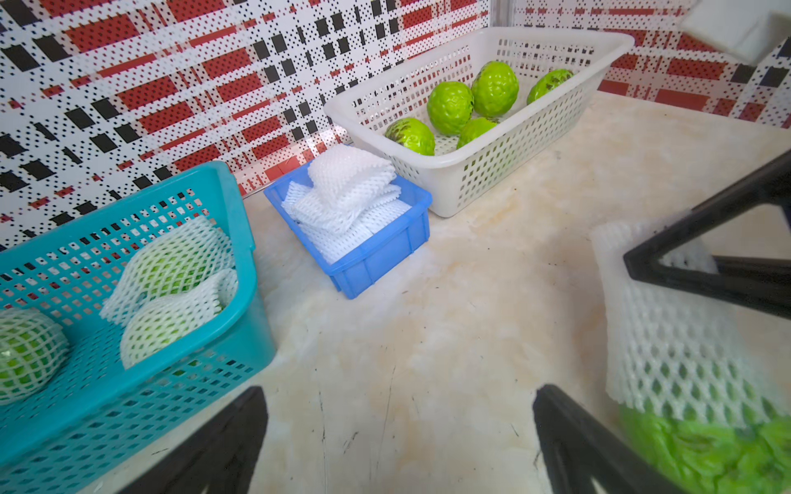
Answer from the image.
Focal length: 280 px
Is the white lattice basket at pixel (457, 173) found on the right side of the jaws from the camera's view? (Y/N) Y
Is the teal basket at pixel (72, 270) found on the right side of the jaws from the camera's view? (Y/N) N
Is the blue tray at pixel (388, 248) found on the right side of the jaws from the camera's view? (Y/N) N
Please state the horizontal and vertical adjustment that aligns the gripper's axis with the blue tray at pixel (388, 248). The alignment correction needed for the blue tray at pixel (388, 248) in the gripper frame is 1.1 cm left and 4.5 cm down.
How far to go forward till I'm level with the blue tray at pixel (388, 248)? 19.2 cm forward.
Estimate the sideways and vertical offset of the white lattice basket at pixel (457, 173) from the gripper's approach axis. The gripper should go 5.7 cm right and 2.1 cm up.
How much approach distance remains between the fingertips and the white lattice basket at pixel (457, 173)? Around 21.4 cm to go.
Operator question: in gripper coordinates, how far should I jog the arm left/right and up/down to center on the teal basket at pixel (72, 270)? To center the teal basket at pixel (72, 270) on the tool axis, the gripper moves 37.2 cm left and 7.9 cm down.
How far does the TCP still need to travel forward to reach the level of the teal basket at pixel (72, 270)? 20.6 cm more.
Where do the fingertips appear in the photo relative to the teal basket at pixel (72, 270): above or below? The fingertips appear below the teal basket at pixel (72, 270) in the photo.
